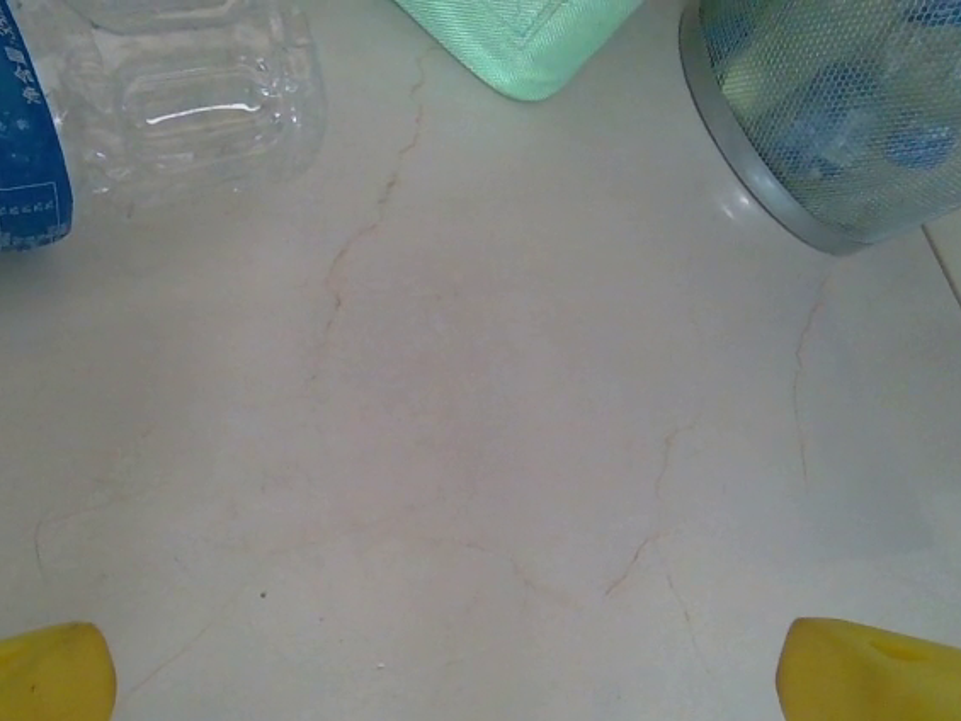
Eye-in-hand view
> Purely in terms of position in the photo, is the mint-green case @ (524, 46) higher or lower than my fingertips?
The mint-green case @ (524, 46) is higher in the photo.
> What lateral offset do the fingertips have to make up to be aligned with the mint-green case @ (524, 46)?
3.7 centimeters right to line up with the mint-green case.
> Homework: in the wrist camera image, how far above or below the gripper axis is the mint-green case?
Just 8.8 centimeters up.
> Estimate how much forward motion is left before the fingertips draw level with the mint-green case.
26.6 centimeters ahead.
